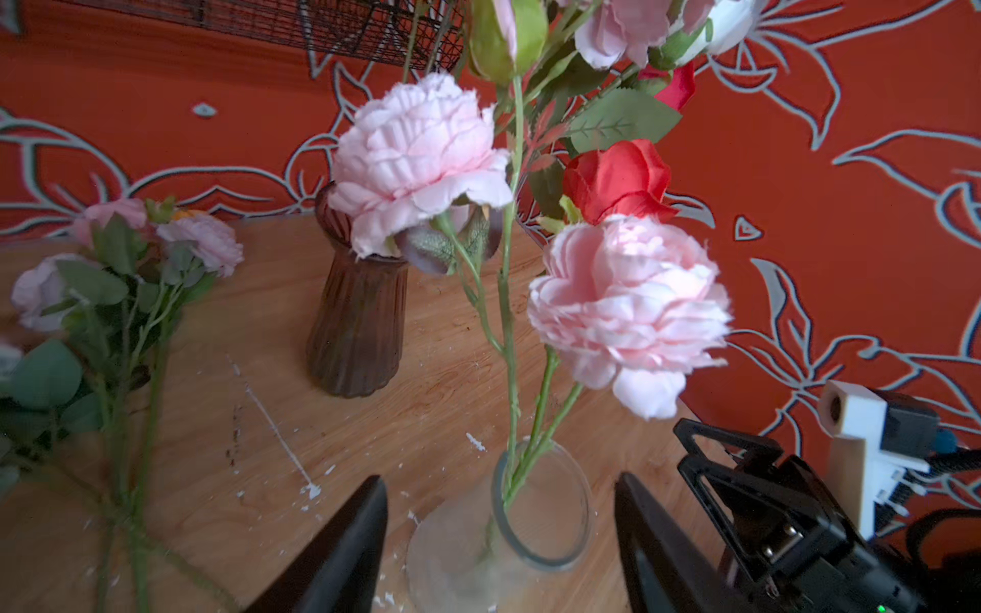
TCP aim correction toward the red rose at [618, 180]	2.8 inches right and 2.1 inches up
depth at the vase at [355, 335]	12.8 inches
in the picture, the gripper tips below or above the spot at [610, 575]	above
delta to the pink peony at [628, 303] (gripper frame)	1.8 inches right, 1.3 inches up and 1.6 inches forward
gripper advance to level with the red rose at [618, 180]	5.7 inches
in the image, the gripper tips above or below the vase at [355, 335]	below
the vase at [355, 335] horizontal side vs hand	left
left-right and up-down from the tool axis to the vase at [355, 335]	5.2 inches left and 3.5 inches down
